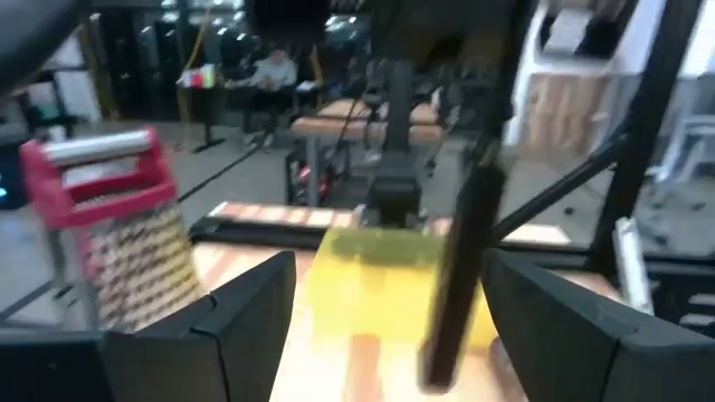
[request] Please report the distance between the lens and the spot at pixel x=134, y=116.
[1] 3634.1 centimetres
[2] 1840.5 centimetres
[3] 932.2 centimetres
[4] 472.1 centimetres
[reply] [4] 472.1 centimetres
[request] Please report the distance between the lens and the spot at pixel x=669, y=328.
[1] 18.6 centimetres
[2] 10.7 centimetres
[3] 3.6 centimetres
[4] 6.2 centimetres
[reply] [4] 6.2 centimetres
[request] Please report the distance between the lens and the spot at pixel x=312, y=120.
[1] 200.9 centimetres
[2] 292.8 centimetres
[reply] [1] 200.9 centimetres
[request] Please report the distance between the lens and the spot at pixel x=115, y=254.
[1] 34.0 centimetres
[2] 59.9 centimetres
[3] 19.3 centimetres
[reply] [1] 34.0 centimetres
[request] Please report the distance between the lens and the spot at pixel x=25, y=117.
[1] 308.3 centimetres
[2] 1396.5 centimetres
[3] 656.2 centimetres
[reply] [1] 308.3 centimetres
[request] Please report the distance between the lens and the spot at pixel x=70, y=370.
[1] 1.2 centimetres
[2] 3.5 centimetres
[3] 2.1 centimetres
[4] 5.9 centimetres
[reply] [2] 3.5 centimetres
